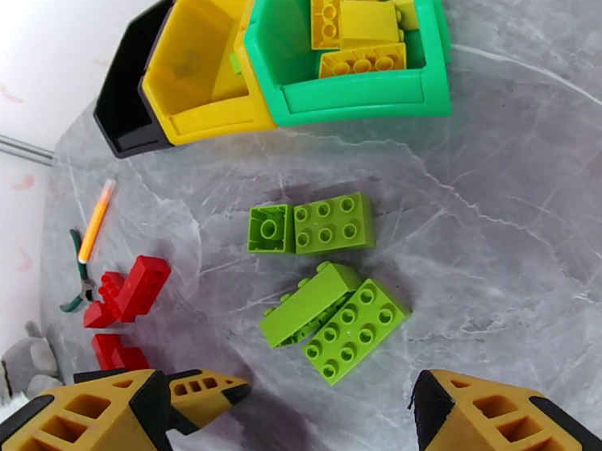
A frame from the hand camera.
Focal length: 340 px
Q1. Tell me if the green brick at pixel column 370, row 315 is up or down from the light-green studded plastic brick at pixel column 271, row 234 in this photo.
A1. Down

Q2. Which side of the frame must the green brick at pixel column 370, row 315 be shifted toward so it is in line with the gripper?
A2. Left

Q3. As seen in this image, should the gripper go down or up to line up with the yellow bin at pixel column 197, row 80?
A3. Up

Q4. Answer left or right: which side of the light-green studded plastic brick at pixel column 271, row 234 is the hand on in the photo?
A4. Right

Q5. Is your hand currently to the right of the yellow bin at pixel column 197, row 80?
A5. Yes

